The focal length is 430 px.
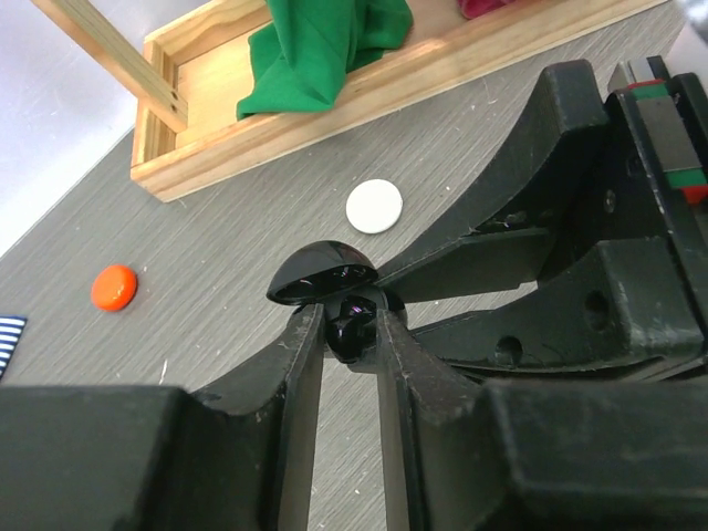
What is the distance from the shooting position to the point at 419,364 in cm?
9.4

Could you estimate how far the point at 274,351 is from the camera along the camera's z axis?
10.1cm

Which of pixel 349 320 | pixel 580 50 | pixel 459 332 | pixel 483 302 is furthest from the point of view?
pixel 580 50

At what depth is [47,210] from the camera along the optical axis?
571mm

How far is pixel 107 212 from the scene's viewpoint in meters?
0.522

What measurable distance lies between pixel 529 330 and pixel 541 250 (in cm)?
4.9

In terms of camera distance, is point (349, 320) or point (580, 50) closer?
point (349, 320)

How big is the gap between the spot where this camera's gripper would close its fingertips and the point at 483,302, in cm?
19.9

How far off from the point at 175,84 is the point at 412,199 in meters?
0.381

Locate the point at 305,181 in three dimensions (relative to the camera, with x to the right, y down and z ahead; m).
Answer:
(-0.048, -0.085, 0.431)

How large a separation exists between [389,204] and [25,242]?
19.55 inches

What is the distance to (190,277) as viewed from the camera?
436 mm

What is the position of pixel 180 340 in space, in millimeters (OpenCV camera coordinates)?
(-164, 69, 409)

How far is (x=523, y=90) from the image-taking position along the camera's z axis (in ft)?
1.262

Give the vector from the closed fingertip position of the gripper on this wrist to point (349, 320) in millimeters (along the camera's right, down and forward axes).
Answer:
(0, 3, 11)

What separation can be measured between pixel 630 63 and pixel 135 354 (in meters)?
0.446

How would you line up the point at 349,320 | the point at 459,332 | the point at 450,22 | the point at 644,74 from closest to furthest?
the point at 644,74 → the point at 459,332 → the point at 349,320 → the point at 450,22

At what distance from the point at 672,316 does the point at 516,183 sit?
0.176ft

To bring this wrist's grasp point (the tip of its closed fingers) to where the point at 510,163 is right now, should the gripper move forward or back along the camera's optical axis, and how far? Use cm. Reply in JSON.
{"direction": "back", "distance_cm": 2.9}

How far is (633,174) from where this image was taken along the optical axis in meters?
0.093

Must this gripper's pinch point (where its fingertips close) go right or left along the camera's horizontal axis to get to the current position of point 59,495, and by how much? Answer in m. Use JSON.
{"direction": "left", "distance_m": 0.018}

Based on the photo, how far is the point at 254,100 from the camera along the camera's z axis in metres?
0.407

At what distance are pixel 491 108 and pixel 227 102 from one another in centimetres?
30.8

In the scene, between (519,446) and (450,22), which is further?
(450,22)

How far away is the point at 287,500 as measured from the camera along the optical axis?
0.080m

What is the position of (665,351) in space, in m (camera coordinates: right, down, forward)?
(0.055, 0.015, 0.076)
